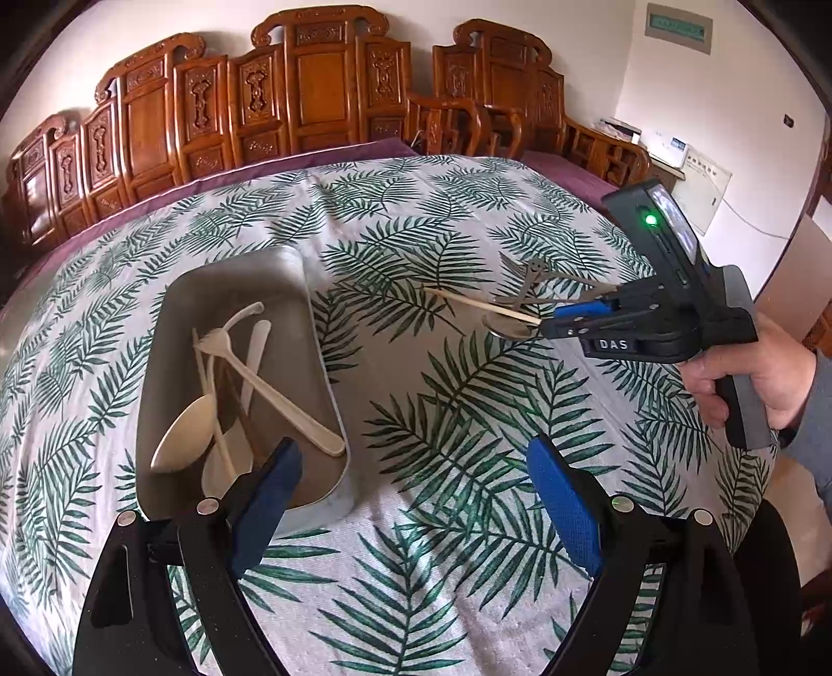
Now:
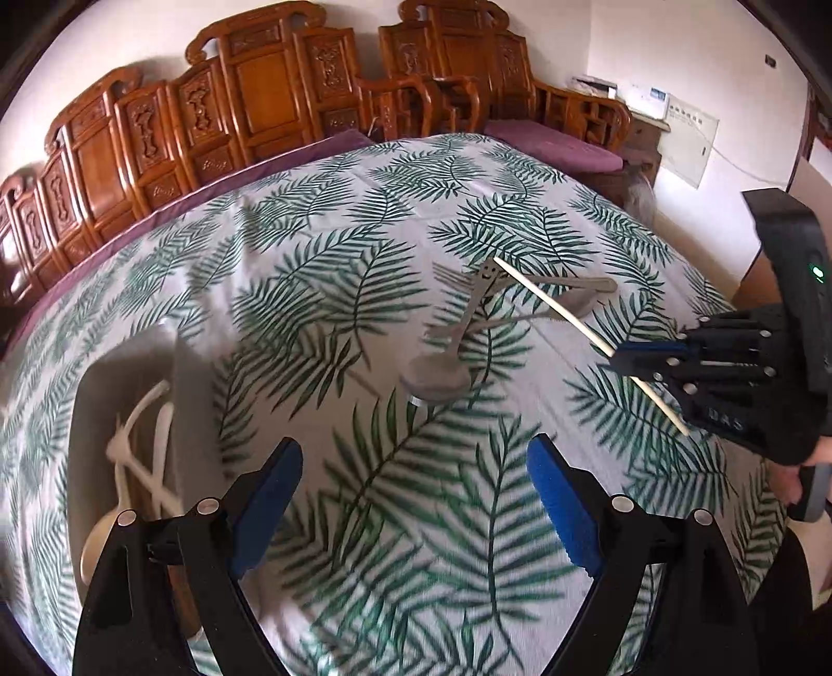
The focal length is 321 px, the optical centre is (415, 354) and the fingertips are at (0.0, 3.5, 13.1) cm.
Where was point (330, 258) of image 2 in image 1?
[410, 236]
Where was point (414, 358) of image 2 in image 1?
[487, 313]
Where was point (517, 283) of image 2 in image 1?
[555, 277]
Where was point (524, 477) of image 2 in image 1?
[569, 400]
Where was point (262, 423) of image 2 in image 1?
[366, 342]
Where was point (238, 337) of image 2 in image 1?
[334, 280]
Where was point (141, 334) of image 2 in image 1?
[245, 257]
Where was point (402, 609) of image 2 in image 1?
[488, 490]
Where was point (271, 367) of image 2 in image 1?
[370, 304]
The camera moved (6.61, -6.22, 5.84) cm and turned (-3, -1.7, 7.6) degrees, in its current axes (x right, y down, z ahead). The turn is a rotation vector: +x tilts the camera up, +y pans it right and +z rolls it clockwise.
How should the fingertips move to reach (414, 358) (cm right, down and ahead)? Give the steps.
In image 1: (487, 313)
Lens distortion: small
Without the rotation = (487, 313) rotated by (3, 1.7, -7.6) degrees = (490, 286)
Shift in x = 490 − 414 = 76 px
Pixels from centre = 490 − 415 = 75 px
Depth = (focal length × move right − pixels from centre × move ahead) / shift = (321 × 6.61 − 75 × 5.84) / 76 = (2121.81 − 438) / 76 = 1683.81 / 76 = 22.2 cm
Right of the camera = (x − centre x) × depth / focal length = (414 − 415) × 22.2 / 321 = -0.1 cm
Down from the camera = (y − centre y) × depth / focal length = (358 − 354) × 22.2 / 321 = 0.3 cm
Offset = (right, down, depth) − fingertips = (-0.1, 0.3, 22.2) − (0.0, 3.5, 13.1) = (-0.1, -3.2, 9.1) cm
If I closed now, would that point be between the fingertips? no
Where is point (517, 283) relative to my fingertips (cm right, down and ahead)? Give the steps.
In image 1: (555, 277)
Lens distortion: too large to triangulate
Depth by eye ≈ 25.8 cm
Right of the camera ≈ 8.6 cm
Down from the camera ≈ -6.0 cm
Offset = (right, down, depth) − fingertips = (8.6, -6.0, 25.8) − (0.0, 3.5, 13.1) = (8.6, -9.5, 12.7) cm
If I closed now, would that point be between the fingertips? no
